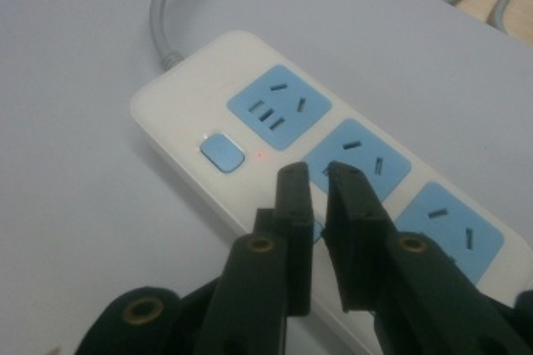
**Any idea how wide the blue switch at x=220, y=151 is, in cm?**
For the blue switch at x=220, y=151, the width is 1.2cm.

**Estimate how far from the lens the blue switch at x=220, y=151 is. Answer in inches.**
From where the picture was taken, the blue switch at x=220, y=151 is about 5.4in away.

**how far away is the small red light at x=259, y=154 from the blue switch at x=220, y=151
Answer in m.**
Measured in 3D, the distance from the blue switch at x=220, y=151 to the small red light at x=259, y=154 is 0.016m.

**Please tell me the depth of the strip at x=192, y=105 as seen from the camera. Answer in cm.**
The distance from the camera to the strip at x=192, y=105 is 14.7cm.

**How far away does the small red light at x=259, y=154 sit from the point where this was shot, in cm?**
The small red light at x=259, y=154 appears at a camera distance of 13.7cm.

